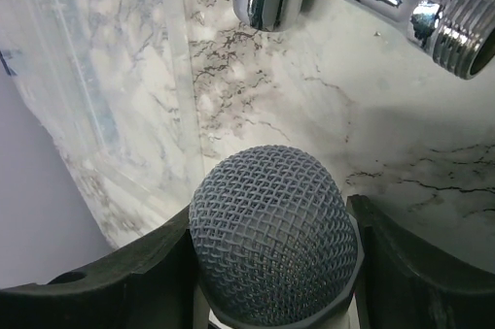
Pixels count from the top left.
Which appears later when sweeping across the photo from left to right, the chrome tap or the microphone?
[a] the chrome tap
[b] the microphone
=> [a] the chrome tap
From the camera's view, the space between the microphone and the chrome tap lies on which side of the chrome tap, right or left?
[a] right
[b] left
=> [b] left
